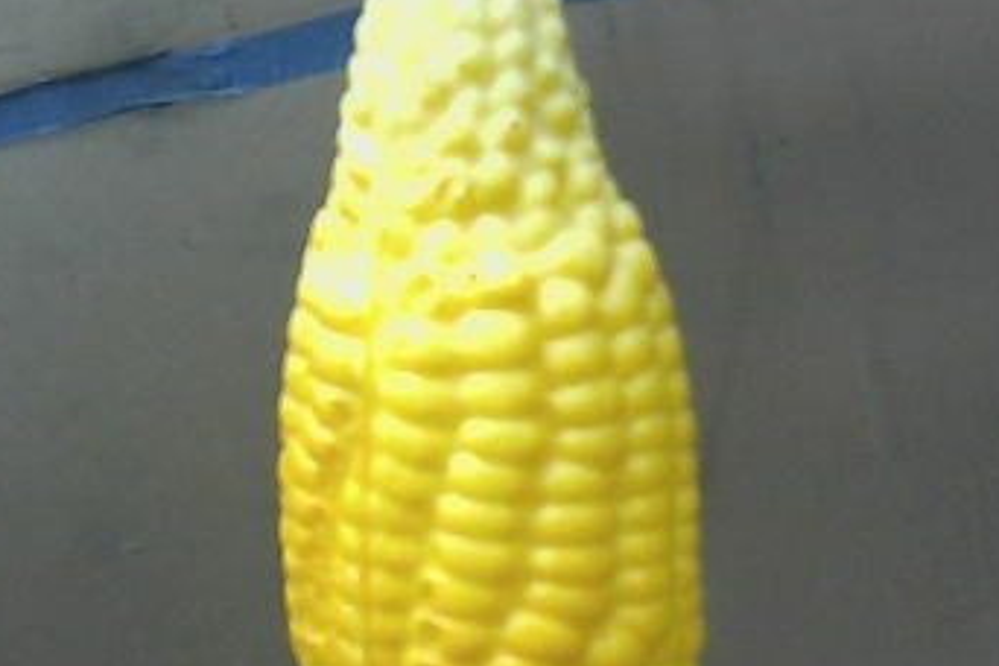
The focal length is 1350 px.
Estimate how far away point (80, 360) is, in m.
0.268
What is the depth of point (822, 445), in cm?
26.4
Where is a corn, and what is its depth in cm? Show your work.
Pixel: (489, 503)
Edge pixels: (282, 478), (693, 461)
Size in the image = sqrt((693 - 282)**2 + (478 - 461)**2) = 411 px
Physical size ~ 4.2 cm
Distance from the camera = focal length * physical size / size in the image = 1350 * 4.2 / 411 = 13.8 cm
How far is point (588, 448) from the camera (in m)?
0.126
